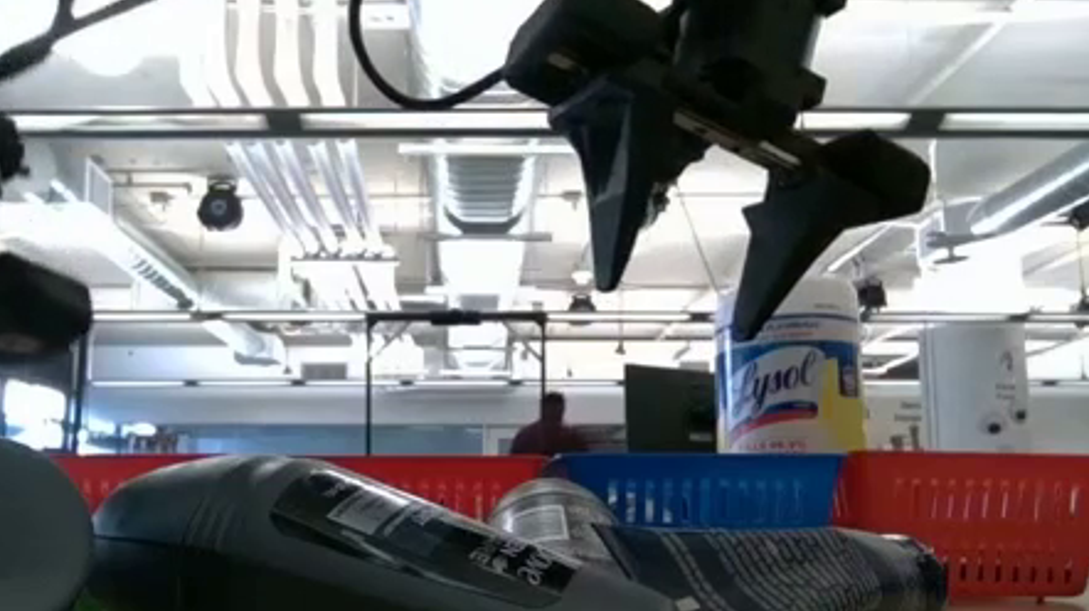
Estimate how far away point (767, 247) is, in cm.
35.5
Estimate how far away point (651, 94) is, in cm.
29.5
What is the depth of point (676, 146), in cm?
39.5
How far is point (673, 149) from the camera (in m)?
0.396
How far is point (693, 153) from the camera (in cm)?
39.7
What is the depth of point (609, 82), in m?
0.293
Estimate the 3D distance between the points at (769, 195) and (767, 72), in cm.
7.1
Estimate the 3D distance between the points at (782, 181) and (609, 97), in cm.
10.9
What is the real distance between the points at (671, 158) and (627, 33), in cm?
12.4
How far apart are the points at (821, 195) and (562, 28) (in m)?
0.134
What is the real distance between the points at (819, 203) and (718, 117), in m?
0.056
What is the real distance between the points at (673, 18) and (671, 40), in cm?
1.1
